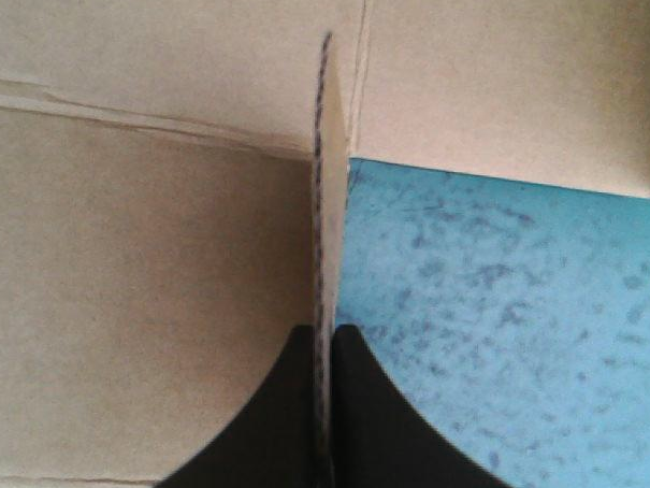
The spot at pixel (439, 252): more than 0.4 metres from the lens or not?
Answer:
no
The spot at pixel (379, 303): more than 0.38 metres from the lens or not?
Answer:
no
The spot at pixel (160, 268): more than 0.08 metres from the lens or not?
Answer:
yes
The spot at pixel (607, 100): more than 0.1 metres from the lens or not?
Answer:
yes
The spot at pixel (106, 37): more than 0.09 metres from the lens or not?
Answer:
yes
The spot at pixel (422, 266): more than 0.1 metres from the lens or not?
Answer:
yes
